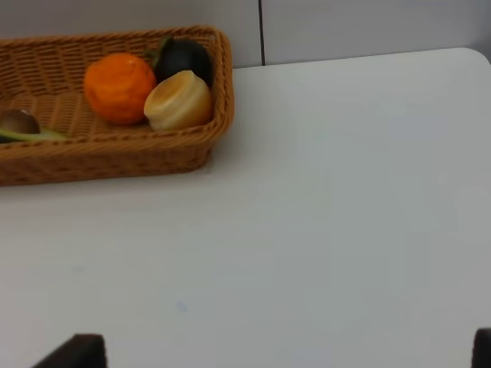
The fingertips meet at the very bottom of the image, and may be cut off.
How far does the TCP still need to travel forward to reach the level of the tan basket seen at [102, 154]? 36.9 cm
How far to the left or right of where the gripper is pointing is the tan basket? Left by 15.3 cm
